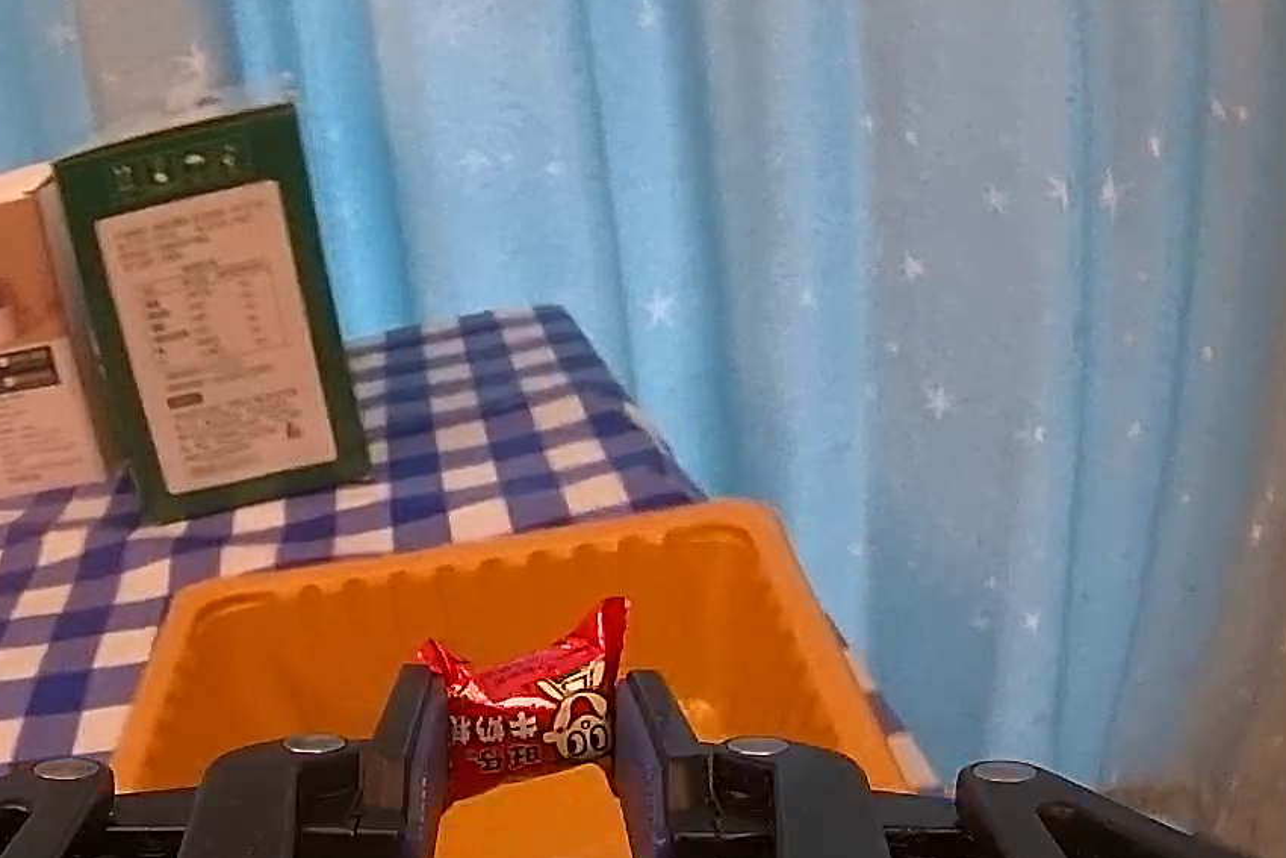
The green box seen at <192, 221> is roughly 0.12 m across.
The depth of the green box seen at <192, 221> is 0.53 m.
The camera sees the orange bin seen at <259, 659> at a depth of 0.39 m.
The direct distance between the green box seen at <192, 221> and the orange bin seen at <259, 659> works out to 0.24 m.
